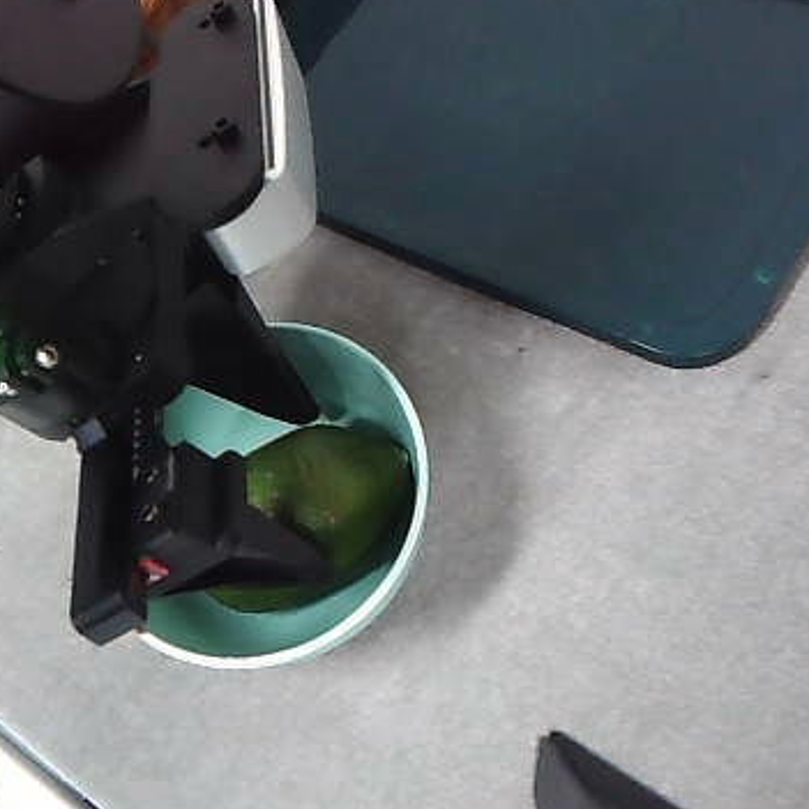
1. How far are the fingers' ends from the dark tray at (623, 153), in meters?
0.343m.
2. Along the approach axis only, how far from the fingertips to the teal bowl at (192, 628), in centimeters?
20.4cm.
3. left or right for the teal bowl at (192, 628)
Left.
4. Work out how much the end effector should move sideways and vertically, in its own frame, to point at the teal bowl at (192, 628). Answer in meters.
Left: 0.023m, down: 0.086m.
